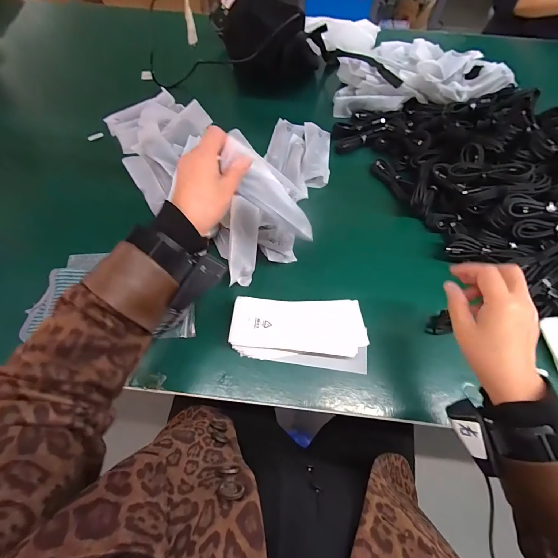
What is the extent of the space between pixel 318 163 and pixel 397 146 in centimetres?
16.5

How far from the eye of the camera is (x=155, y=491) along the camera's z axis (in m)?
0.208

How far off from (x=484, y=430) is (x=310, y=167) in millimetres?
474

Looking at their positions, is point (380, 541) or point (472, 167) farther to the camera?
point (472, 167)

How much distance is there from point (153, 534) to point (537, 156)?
653 mm

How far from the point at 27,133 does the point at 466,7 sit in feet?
7.548

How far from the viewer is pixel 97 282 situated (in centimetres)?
26.6

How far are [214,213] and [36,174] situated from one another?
831 millimetres

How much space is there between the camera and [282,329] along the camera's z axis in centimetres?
42.0

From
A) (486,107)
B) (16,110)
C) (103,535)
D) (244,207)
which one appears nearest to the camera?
(103,535)

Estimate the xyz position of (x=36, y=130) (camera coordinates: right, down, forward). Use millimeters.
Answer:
(-667, -409, 796)

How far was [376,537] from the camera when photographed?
0.683ft

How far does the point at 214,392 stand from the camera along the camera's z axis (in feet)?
1.311

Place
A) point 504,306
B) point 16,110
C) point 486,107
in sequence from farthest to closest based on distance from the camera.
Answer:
point 16,110 > point 486,107 > point 504,306

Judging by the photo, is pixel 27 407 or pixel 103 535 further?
pixel 27 407

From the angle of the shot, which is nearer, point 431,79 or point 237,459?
point 237,459

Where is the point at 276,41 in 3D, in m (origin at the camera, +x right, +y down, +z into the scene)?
(-0.005, -0.486, 0.591)

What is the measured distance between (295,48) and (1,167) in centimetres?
77.6

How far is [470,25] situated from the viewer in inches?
67.40

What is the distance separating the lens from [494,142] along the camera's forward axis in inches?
18.81

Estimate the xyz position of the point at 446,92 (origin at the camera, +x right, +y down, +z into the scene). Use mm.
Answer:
(346, -385, 598)

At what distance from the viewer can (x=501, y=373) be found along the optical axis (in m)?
0.269

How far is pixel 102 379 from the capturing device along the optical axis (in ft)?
0.863
